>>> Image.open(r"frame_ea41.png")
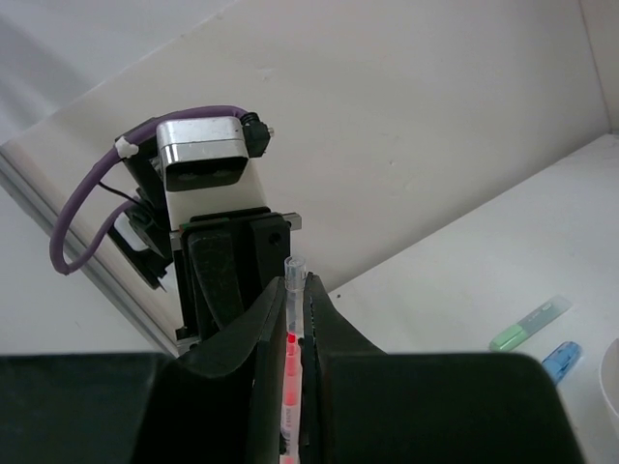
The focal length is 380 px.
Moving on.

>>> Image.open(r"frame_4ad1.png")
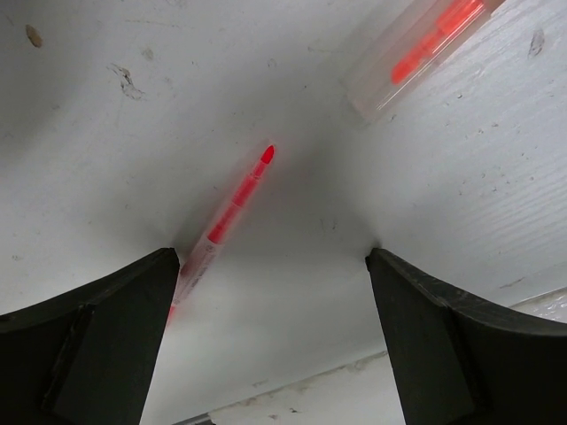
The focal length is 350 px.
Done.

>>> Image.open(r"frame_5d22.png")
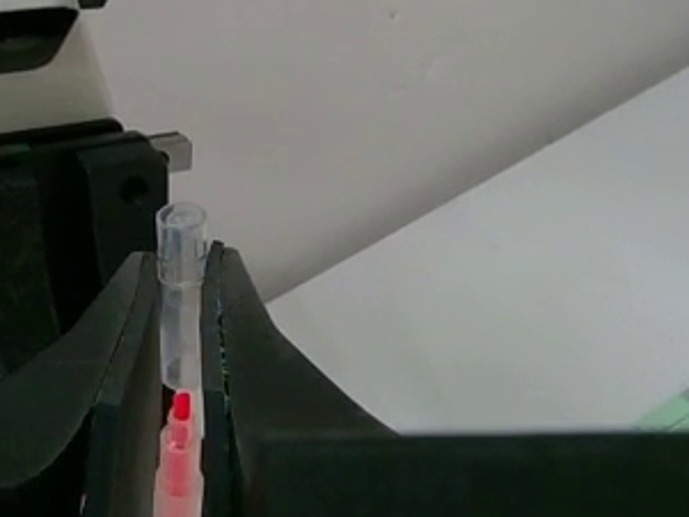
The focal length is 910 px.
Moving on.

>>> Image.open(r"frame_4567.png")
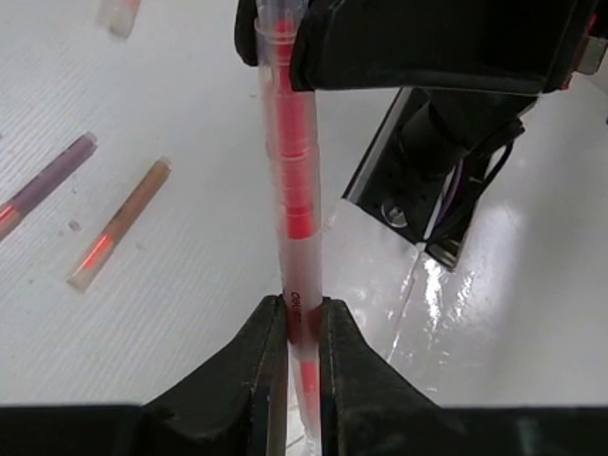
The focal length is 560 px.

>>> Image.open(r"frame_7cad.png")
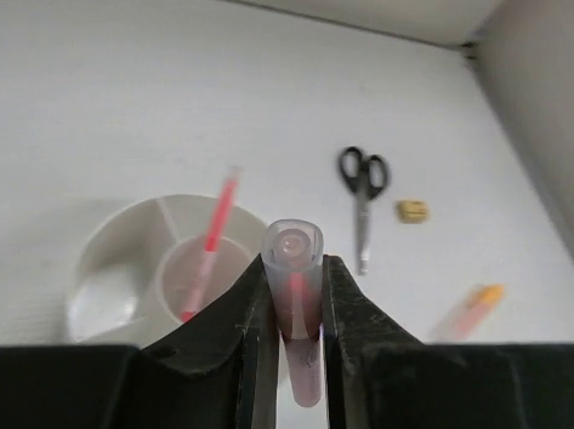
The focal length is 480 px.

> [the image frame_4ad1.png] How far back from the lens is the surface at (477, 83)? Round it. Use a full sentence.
Relative to the camera, the surface at (477, 83) sits at a depth of 10 cm.
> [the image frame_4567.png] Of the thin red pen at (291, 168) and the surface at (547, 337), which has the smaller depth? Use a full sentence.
When the thin red pen at (291, 168) and the surface at (547, 337) are compared by distance to the camera, the closer is the thin red pen at (291, 168).
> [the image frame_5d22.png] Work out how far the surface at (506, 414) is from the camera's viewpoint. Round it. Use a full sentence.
The distance between the lens and the surface at (506, 414) is 61 cm.
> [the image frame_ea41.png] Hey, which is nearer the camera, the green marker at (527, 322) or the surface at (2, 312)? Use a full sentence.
Depth-wise, of the green marker at (527, 322) and the surface at (2, 312), the nearer is the green marker at (527, 322).
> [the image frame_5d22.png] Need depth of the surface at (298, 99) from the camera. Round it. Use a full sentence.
The surface at (298, 99) appears at a camera distance of 78 cm.
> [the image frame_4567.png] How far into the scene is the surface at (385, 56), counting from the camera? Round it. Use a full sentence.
Seen from the camera, the surface at (385, 56) lies at a depth of 10 cm.
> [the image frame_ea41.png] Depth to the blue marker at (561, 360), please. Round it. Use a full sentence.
The camera is separated from the blue marker at (561, 360) by 43 cm.
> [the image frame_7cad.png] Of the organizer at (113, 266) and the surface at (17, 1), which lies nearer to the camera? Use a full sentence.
In the depth comparison of the organizer at (113, 266) and the surface at (17, 1), the closer one is the organizer at (113, 266).
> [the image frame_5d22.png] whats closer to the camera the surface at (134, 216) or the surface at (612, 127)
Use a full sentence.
For the surface at (134, 216) versus the surface at (612, 127), closer to the camera is the surface at (134, 216).
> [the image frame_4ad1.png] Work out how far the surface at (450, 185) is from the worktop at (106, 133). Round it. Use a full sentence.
In the real scene, the surface at (450, 185) and the worktop at (106, 133) are separated by 12 cm, point to point.
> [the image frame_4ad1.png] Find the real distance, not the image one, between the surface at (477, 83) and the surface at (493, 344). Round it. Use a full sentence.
In the real scene, the surface at (477, 83) and the surface at (493, 344) are separated by 8 cm, point to point.
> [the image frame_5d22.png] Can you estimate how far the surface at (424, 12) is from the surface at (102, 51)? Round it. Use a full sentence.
From the surface at (102, 51) to the surface at (424, 12) it is 28 cm.
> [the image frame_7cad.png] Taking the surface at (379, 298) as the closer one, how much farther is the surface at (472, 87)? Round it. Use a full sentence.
Depth-wise, the surface at (472, 87) exceeds the surface at (379, 298) by 29 cm.
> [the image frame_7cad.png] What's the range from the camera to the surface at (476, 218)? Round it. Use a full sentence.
Measured from the camera, the surface at (476, 218) is 59 cm away.
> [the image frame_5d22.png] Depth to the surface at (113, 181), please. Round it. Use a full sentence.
Measured from the camera, the surface at (113, 181) is 22 cm away.
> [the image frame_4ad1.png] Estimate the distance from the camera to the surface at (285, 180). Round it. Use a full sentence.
The surface at (285, 180) lies at roughly 13 cm from the camera.
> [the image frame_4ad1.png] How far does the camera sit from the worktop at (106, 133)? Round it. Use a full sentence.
The distance between the lens and the worktop at (106, 133) is 12 cm.
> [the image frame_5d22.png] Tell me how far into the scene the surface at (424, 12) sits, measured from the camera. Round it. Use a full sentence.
The surface at (424, 12) sits 78 cm from the camera.
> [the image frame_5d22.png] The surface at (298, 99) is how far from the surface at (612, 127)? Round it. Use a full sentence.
The surface at (612, 127) and the surface at (298, 99) sit about 28 cm from each other.
